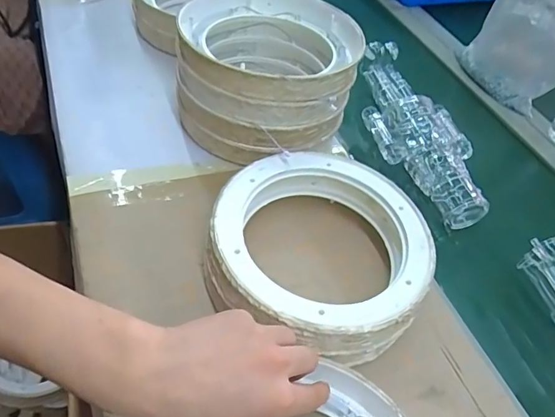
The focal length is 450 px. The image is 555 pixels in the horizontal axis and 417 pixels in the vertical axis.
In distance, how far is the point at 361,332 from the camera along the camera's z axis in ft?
1.167

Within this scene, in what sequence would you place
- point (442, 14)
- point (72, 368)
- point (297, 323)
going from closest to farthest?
point (72, 368) → point (297, 323) → point (442, 14)

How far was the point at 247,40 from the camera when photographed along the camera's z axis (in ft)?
2.037

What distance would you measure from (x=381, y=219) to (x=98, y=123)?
415mm

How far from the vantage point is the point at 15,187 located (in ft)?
3.354

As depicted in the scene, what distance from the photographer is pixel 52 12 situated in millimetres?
707

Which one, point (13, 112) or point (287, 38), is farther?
point (13, 112)

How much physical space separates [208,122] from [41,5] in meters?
0.411

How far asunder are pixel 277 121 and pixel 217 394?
305 millimetres

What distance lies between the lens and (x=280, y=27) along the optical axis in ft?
2.009

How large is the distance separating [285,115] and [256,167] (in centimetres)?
7.4

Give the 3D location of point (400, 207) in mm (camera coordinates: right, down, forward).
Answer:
(124, -1, 457)

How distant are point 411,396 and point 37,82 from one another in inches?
30.07

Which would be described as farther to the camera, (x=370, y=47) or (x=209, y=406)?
(x=370, y=47)

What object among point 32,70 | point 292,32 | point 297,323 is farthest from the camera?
point 32,70

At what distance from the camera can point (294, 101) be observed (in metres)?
0.480

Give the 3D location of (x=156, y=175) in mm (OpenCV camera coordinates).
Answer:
(-141, -38, 528)

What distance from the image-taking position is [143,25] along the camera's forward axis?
2.226 feet

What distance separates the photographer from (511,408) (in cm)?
40.0

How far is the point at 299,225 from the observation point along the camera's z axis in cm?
49.5

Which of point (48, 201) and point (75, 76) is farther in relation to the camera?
point (48, 201)

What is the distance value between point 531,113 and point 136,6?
2.094 feet

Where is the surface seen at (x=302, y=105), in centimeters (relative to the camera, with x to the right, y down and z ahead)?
(2.7, -11.0, 48.6)
